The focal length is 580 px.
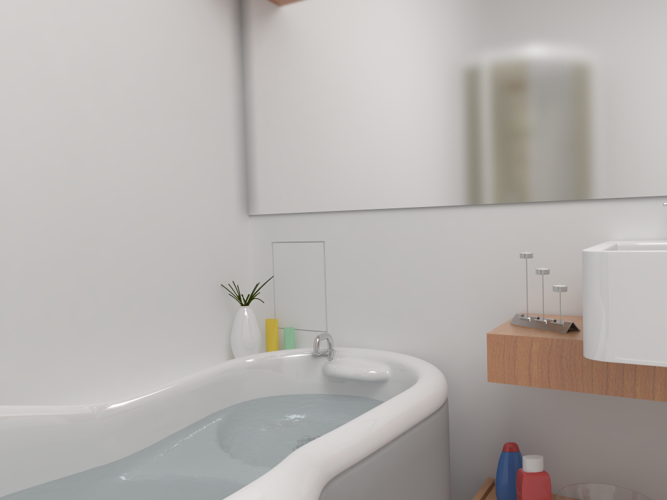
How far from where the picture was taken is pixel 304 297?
7.07 feet

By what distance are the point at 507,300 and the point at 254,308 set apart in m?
0.99

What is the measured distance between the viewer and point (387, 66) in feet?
6.32

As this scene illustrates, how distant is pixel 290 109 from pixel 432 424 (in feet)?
4.09

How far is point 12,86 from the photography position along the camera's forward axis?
147 centimetres

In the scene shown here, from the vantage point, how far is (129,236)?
177 centimetres

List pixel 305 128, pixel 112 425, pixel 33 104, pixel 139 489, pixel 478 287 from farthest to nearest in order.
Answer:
1. pixel 305 128
2. pixel 478 287
3. pixel 33 104
4. pixel 112 425
5. pixel 139 489

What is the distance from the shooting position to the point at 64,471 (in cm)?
132

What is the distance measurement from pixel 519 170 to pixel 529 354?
1.96 ft

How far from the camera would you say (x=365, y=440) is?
120cm

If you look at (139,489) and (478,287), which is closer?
(139,489)

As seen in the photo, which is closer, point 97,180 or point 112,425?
point 112,425

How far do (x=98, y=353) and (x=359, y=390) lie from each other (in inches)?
32.2

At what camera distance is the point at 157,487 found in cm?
125

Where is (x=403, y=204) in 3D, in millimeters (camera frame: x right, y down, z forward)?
(233, -151, 1922)

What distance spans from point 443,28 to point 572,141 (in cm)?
54

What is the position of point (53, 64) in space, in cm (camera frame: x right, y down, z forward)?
(-76, -50, 156)

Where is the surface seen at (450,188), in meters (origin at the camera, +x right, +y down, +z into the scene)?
(0.37, -0.20, 1.84)

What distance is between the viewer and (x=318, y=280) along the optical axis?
83.5 inches

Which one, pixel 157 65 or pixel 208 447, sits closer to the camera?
pixel 208 447

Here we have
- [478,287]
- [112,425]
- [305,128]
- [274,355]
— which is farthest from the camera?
[305,128]

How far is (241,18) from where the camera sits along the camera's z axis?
2230 millimetres

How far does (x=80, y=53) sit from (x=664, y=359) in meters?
1.63
